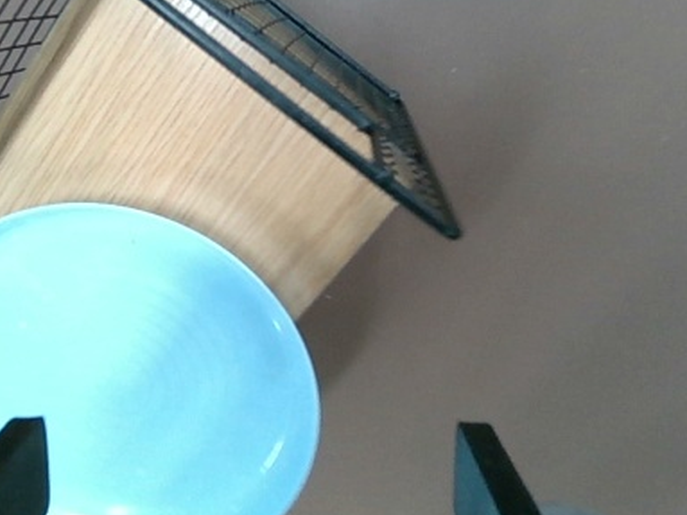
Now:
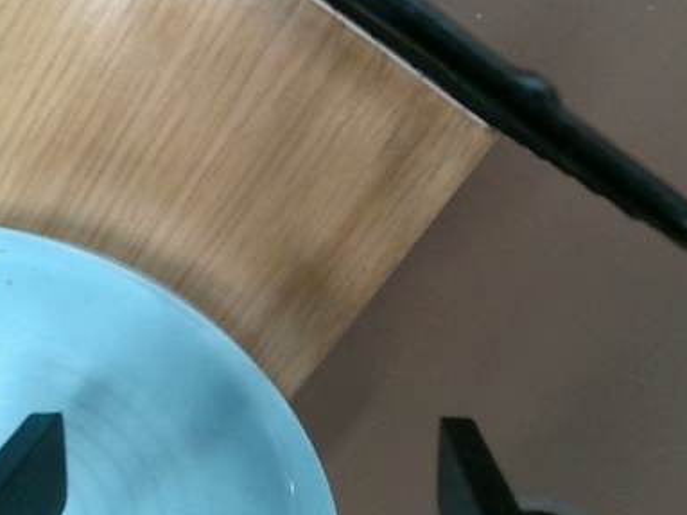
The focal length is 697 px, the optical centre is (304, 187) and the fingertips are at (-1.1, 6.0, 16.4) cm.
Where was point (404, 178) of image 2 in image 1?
[367, 195]
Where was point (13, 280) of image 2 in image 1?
[135, 240]
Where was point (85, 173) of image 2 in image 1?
[181, 180]
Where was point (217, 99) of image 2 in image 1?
[260, 143]
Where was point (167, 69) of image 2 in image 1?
[233, 123]
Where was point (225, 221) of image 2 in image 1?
[261, 213]
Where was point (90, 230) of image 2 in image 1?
[182, 213]
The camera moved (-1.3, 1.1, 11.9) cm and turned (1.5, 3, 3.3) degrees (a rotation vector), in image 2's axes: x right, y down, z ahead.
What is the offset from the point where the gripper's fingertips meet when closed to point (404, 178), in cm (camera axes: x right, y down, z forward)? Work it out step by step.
Match in image 1: (367, 195)
Lens distortion: small
Without the rotation = (367, 195) rotated by (-1.5, -3, -3.3) degrees = (331, 211)
Parallax in x = 331 - 404 = -73 px
Pixels from centre = 331 - 304 = 27 px
Depth = (focal length · move right - pixels from centre · move ahead) / parallax = (697 · (-1.3) - 27 · 11.9) / (-73) = (-906.1 - 321.3) / (-73) = -1227.4 / (-73) = 16.8 cm
Right of the camera = (x - centre x) · depth / focal length = (404 - 304) · 16.8 / 697 = 2.4 cm
Down from the camera = (y - centre y) · depth / focal length = (178 - 187) · 16.8 / 697 = -0.2 cm
Offset = (right, down, depth) - fingertips = (2.4, -0.2, 16.8) - (-1.1, 6.0, 16.4) = (3.5, -6.2, 0.4) cm
Between the fingers? no
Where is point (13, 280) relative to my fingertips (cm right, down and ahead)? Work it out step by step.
Match in image 1: (135, 240)
Lens distortion: small
Without the rotation = (135, 240) rotated by (-1.5, -3, -3.3) degrees = (99, 270)
Parallax in x = 99 - 13 = 86 px
Pixels from centre = 99 - 304 = -205 px
Depth = (focal length · move right - pixels from centre · move ahead) / parallax = (697 · (-1.3) - (-205) · 11.9) / 86 = (-906.1 - (-2439.5)) / 86 = 1533.4 / 86 = 17.8 cm
Right of the camera = (x - centre x) · depth / focal length = (13 - 304) · 17.8 / 697 = -7.4 cm
Down from the camera = (y - centre y) · depth / focal length = (280 - 187) · 17.8 / 697 = 2.4 cm
Offset = (right, down, depth) - fingertips = (-7.4, 2.4, 17.8) - (-1.1, 6.0, 16.4) = (-6.3, -3.6, 1.4) cm
Between the fingers? no
